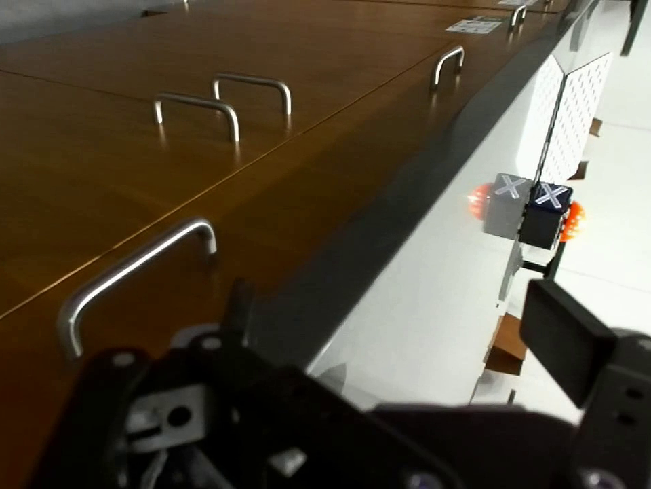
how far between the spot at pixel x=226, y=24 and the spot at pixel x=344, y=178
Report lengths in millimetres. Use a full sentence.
Taking depth into account, the spot at pixel x=226, y=24 and the spot at pixel x=344, y=178 are 774 mm apart.
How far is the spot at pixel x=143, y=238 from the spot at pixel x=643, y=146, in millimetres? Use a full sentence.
The segment joining the spot at pixel x=143, y=238 and the spot at pixel x=643, y=146 has a length of 4014 mm.
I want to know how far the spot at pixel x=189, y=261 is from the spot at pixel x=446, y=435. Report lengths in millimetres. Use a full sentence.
The actual distance between the spot at pixel x=189, y=261 and the spot at pixel x=446, y=435 is close to 224 mm.
